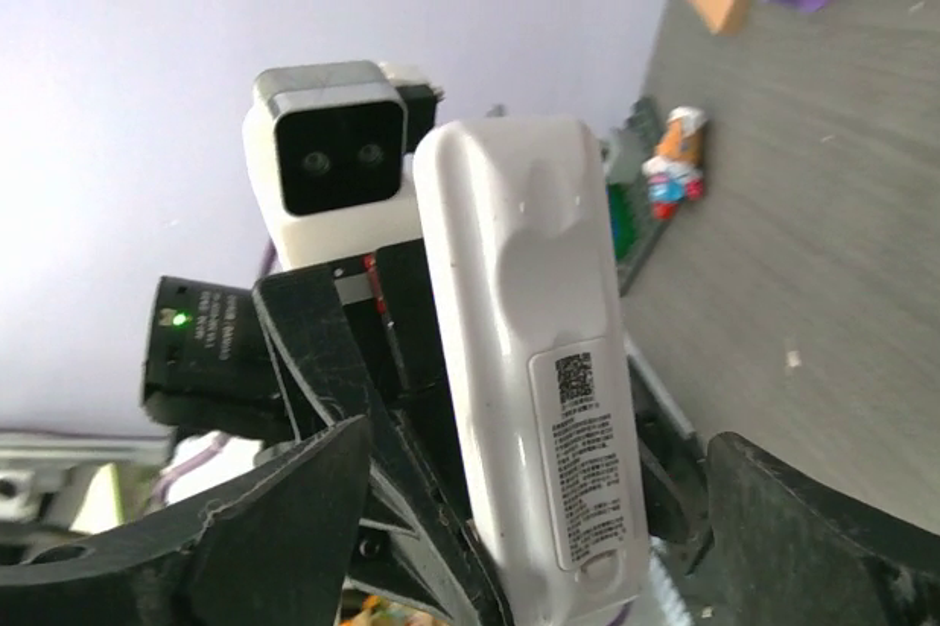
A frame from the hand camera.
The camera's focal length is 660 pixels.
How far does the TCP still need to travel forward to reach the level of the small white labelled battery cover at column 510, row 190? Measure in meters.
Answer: approx. 0.040 m
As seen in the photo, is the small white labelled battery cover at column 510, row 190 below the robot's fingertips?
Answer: no
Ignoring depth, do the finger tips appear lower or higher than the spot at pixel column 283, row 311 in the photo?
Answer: lower
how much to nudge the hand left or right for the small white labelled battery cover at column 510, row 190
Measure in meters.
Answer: left 0.005 m
